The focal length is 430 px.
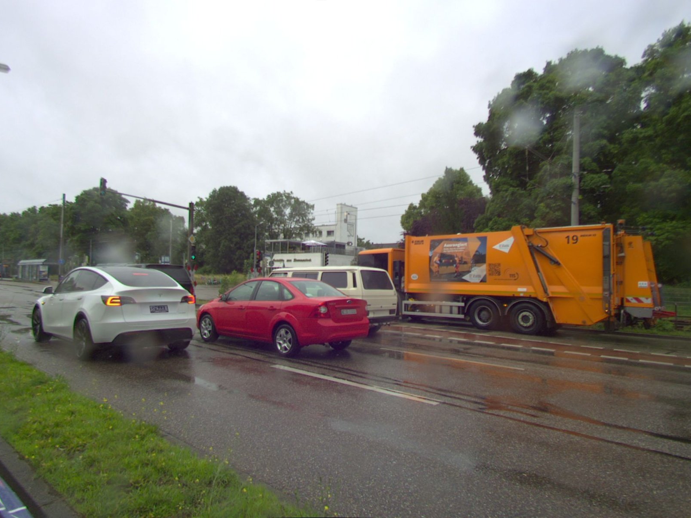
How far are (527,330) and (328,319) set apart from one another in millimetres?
8404

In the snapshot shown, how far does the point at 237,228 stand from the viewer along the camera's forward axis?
3106 inches

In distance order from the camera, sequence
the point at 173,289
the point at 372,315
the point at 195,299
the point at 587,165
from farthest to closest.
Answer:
1. the point at 587,165
2. the point at 372,315
3. the point at 195,299
4. the point at 173,289

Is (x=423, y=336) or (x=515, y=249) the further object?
(x=423, y=336)

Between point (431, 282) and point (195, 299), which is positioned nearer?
point (195, 299)

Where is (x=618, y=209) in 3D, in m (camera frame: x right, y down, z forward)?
(17.35, -3.08, 28.36)

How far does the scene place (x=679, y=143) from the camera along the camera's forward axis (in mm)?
25708

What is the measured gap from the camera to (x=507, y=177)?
101 ft

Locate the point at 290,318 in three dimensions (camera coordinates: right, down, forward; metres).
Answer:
(-1.01, 1.07, 7.90)

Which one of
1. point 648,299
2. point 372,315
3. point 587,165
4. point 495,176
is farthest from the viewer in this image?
point 495,176

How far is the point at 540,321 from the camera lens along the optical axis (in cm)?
1334

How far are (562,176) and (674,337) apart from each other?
55.7 feet

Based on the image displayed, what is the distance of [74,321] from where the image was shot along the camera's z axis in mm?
7340

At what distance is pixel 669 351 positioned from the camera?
37.4ft

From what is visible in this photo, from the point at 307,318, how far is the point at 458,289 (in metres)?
8.61

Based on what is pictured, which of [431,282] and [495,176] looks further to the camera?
[495,176]

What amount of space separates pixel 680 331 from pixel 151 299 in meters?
15.2

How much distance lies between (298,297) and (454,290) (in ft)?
28.0

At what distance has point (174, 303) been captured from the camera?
7159 millimetres

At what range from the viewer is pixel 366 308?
8113 millimetres

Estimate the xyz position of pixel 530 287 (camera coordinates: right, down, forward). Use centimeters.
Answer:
(568, 85, 1359)

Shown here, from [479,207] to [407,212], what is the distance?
1930 centimetres

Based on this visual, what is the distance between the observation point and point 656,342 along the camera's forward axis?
38.2 ft
